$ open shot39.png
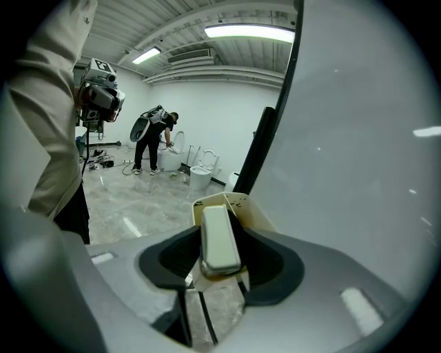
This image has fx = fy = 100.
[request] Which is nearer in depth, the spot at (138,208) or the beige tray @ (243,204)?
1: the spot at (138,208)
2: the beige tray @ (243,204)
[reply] 2
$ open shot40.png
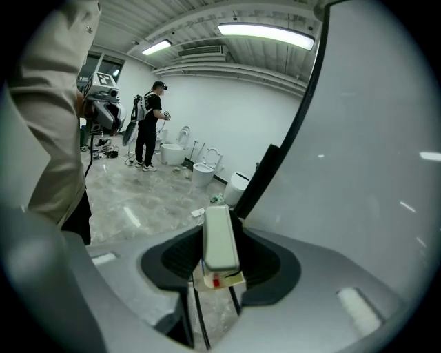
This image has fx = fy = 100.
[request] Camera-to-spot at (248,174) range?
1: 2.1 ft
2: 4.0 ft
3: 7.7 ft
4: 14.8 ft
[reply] 3
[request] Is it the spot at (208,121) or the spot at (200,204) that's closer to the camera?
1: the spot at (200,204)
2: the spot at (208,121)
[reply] 1
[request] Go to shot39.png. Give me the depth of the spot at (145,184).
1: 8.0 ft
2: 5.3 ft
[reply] 2
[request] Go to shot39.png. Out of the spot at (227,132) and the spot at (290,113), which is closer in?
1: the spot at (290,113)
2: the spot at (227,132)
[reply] 1
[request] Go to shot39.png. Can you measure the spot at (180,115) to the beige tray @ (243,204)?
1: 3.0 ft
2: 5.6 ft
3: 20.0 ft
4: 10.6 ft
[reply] 4
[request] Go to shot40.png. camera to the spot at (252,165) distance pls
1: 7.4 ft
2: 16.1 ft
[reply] 1
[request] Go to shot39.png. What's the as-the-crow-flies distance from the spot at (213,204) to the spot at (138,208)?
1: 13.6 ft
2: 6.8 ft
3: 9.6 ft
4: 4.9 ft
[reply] 4
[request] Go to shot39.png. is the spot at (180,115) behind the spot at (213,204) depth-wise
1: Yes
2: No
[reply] 1
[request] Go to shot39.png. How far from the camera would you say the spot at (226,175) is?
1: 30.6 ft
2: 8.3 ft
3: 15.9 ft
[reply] 2
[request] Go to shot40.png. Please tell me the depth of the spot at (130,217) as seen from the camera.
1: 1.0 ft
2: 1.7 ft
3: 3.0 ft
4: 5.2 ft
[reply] 3
